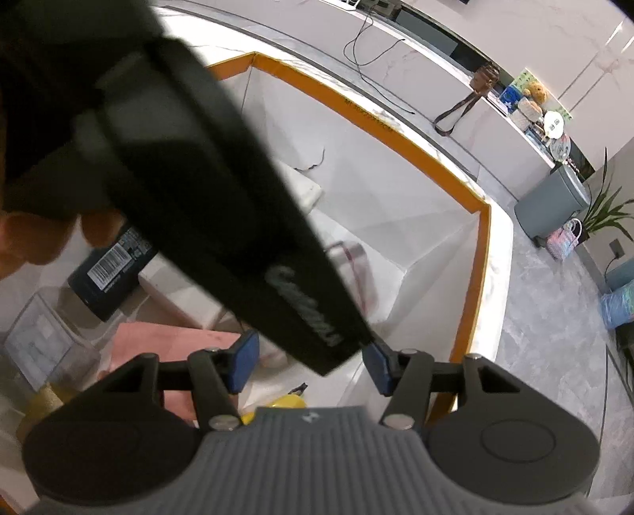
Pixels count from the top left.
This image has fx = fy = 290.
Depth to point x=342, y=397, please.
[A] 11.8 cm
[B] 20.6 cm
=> B
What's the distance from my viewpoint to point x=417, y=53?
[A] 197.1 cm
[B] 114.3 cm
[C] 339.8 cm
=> B
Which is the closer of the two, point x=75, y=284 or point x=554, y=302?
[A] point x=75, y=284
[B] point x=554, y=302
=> A
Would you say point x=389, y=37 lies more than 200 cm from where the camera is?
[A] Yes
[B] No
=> B
